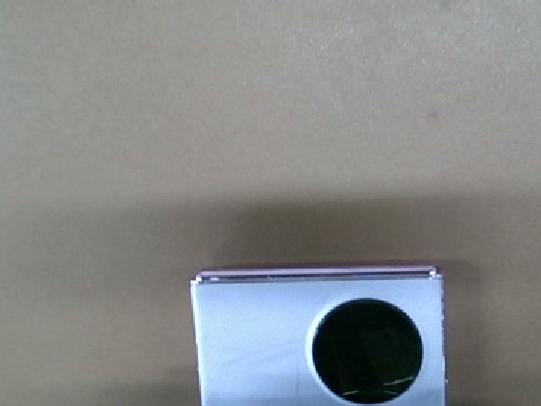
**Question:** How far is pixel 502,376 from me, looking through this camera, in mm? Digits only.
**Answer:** 176

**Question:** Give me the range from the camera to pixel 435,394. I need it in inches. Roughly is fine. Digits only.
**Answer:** 6

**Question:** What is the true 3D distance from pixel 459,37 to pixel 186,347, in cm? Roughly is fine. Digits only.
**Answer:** 13

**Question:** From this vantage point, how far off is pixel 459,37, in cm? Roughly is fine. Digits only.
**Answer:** 17

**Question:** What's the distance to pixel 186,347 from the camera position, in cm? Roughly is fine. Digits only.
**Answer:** 19

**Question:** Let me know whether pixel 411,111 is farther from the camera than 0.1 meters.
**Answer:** yes

